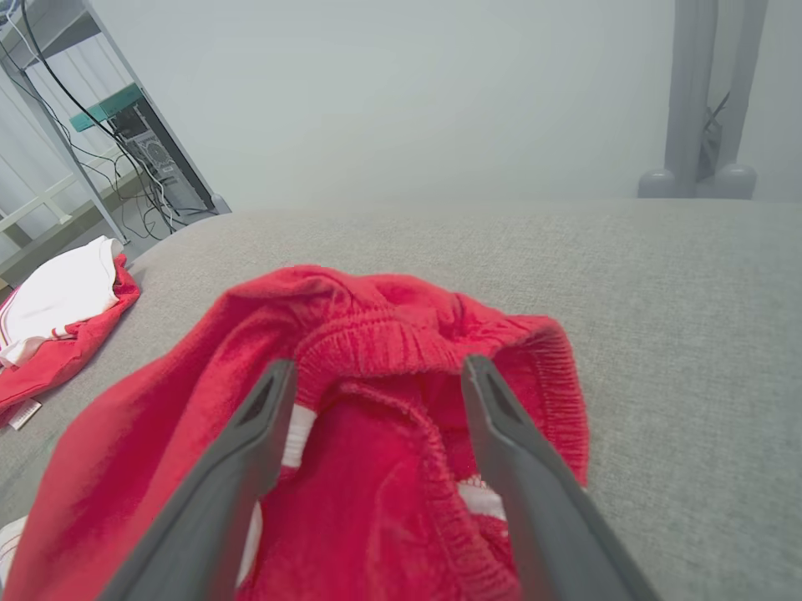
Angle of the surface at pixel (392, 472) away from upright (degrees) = 71
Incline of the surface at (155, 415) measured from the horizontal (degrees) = 70
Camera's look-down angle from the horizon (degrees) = 35
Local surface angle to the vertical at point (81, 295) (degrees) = 40
